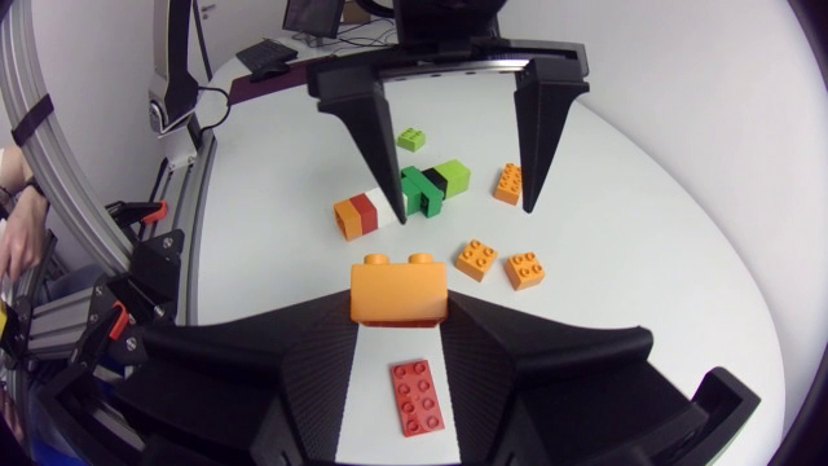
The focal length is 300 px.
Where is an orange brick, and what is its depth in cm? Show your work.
Location: (399, 290)
Edge pixels: (349, 290), (446, 290)
Size in pixels = 446 − 349 = 97 px
True size ≈ 3.4 cm
Depth = focal length × true size / size in pixels = 300 × 3.4 / 97 = 10.5 cm
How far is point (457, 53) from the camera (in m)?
0.129
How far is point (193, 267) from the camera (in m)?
0.272
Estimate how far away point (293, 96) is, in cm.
61.0
